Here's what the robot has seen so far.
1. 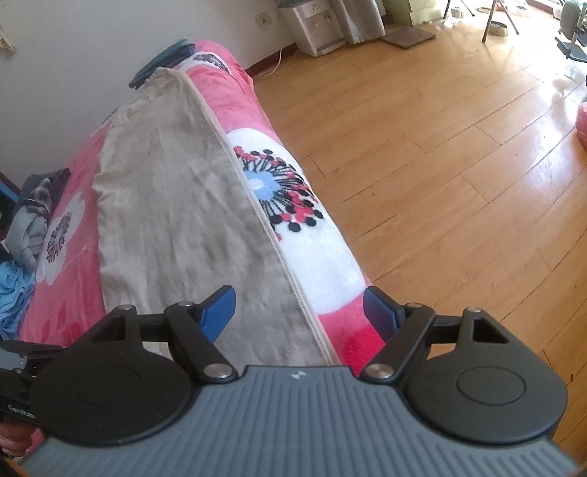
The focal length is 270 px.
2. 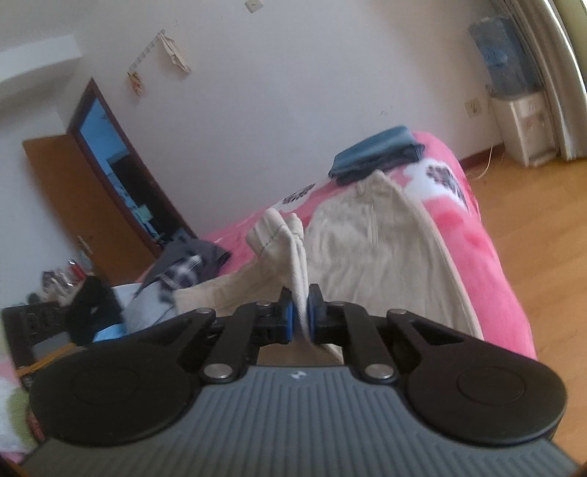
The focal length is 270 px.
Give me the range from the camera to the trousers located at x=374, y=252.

36.9 centimeters

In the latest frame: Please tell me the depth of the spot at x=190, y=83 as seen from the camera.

156.1 centimeters

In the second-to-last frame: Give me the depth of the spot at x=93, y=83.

122.7 centimeters

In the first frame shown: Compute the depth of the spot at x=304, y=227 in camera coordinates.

22.3 centimeters

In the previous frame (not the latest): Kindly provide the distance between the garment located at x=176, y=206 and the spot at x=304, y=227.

13.0 centimeters

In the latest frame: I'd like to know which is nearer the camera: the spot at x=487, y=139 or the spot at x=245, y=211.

the spot at x=487, y=139

